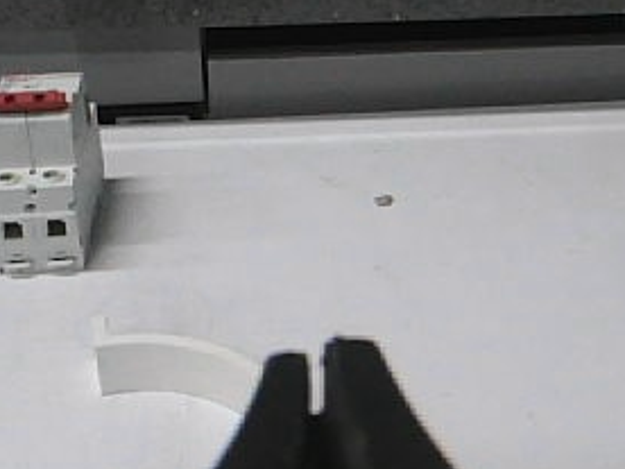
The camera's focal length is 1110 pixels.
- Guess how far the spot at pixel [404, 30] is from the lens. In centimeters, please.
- Around 59.2 centimeters.
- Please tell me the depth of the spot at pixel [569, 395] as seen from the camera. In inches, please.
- 15.7 inches from the camera.
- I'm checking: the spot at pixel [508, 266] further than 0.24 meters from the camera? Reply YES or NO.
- YES
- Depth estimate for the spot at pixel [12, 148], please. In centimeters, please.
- Close to 45.2 centimeters.
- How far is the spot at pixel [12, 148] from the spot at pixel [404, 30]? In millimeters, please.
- That's roughly 233 millimeters.
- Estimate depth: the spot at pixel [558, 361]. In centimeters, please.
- Estimated at 41.5 centimeters.
